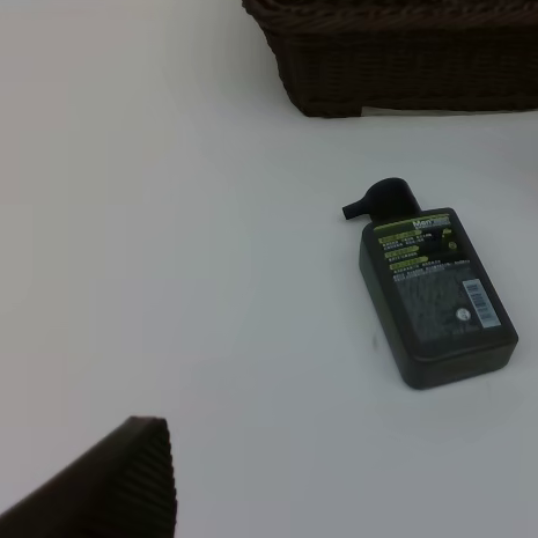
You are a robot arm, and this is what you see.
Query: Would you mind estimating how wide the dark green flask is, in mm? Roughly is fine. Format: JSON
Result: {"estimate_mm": 67}
